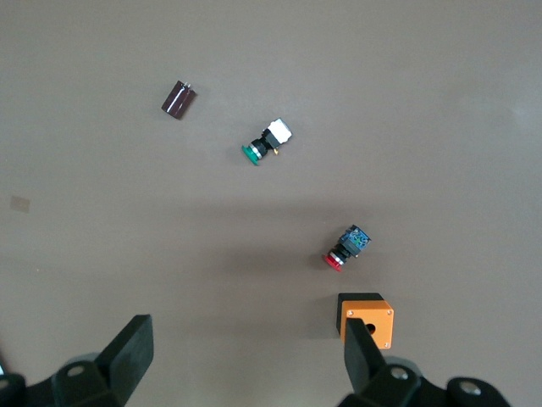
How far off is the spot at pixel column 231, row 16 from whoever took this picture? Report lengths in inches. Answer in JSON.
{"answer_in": 19.8}
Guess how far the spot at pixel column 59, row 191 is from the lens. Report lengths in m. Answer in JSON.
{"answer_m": 0.539}
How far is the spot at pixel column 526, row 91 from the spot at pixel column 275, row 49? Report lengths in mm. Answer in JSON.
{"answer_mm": 419}
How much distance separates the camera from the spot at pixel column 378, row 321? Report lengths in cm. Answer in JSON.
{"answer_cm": 53.1}
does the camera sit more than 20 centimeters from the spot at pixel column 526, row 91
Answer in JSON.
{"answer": true}
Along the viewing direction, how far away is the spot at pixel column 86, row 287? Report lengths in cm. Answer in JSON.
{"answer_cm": 56.7}
